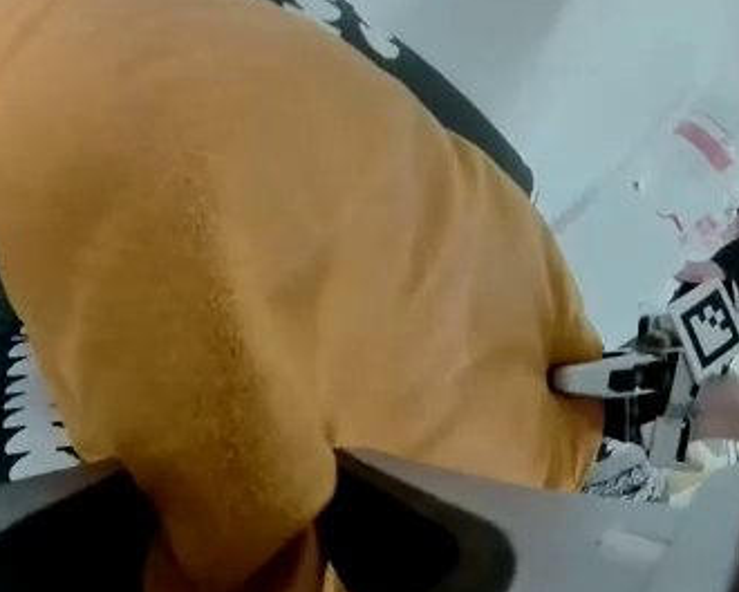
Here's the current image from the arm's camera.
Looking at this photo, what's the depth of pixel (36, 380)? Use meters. Approximately 0.163 meters.
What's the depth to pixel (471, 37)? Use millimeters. Approximately 337 millimeters.
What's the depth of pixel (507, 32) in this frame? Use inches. Approximately 14.1 inches.
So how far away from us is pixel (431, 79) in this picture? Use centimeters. Approximately 30.6 centimeters.
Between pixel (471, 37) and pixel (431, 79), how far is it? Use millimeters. Approximately 103 millimeters.
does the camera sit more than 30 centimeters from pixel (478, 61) Yes.
